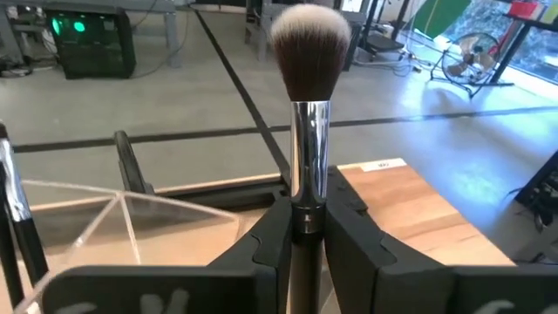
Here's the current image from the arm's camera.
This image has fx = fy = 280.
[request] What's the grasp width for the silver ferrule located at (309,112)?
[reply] 1.2 cm
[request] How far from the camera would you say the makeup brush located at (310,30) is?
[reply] 8.1 cm
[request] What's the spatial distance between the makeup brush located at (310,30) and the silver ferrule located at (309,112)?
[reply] 2.4 cm
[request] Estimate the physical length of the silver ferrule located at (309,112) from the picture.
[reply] 3.5 cm
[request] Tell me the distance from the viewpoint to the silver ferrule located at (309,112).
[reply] 8.9 cm
